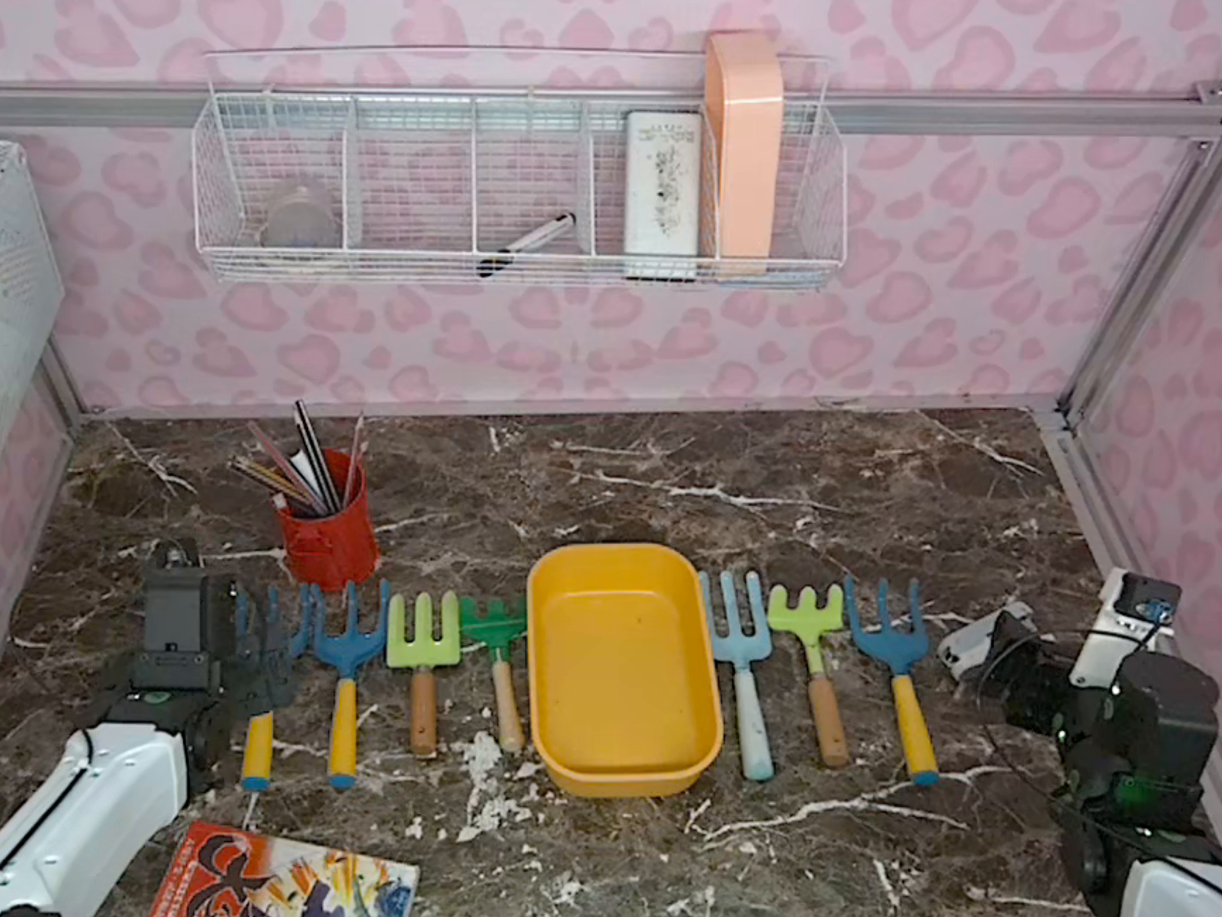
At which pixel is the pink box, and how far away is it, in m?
(744, 72), 0.835 m
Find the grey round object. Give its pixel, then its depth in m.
(299, 220), 0.990 m
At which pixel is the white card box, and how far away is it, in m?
(662, 151), 0.935 m
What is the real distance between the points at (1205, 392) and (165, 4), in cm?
106.2
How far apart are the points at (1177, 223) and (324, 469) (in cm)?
88.7
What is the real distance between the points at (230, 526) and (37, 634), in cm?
21.7
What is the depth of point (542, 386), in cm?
125.7
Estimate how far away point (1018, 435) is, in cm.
121.1
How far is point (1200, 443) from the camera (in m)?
1.085
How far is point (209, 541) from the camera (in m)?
1.121
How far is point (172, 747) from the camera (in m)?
0.613
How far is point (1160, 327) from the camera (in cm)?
113.5
